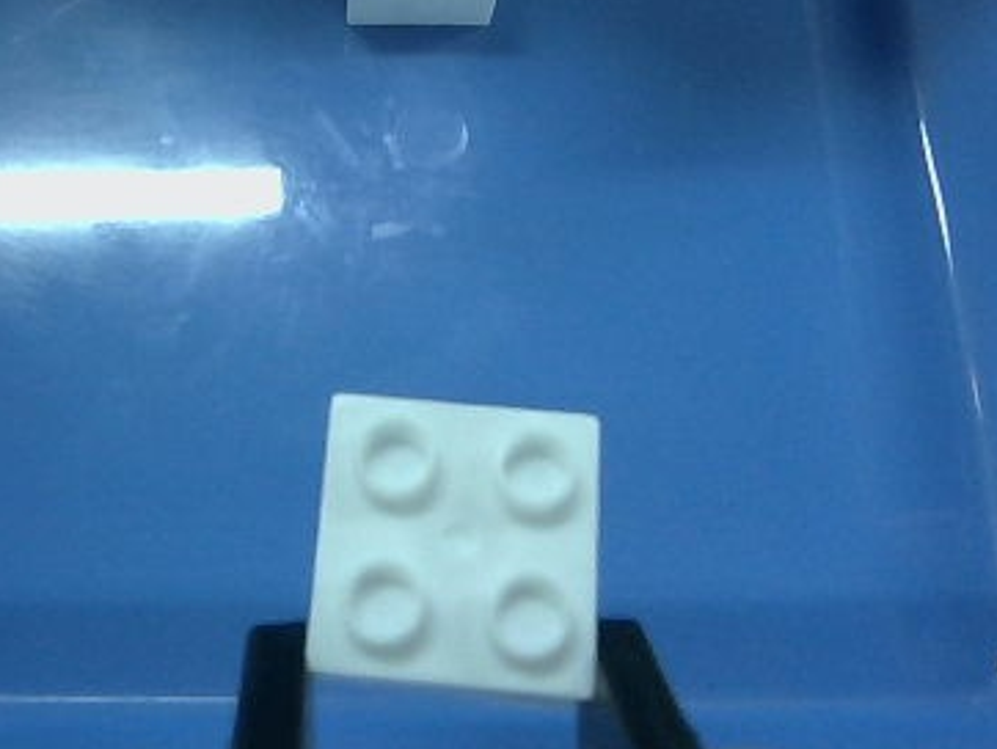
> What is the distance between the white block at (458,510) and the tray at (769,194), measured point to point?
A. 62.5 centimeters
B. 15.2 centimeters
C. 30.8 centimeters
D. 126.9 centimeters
B.
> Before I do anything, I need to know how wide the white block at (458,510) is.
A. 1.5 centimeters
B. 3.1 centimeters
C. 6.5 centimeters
B.
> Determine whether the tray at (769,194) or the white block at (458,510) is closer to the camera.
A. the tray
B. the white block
B.
